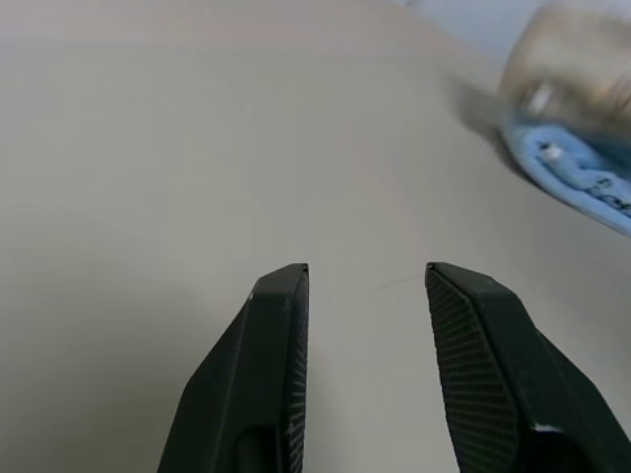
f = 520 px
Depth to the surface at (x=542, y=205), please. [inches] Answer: roughly 15.1 in
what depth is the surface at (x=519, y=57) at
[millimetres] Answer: roughly 403 mm
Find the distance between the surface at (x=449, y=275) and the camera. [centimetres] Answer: roughly 9.1 cm
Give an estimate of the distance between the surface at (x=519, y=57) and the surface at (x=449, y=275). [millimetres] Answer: roughly 372 mm
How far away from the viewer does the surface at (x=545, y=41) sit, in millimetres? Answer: roughly 387 mm
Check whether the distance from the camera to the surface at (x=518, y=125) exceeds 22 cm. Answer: yes
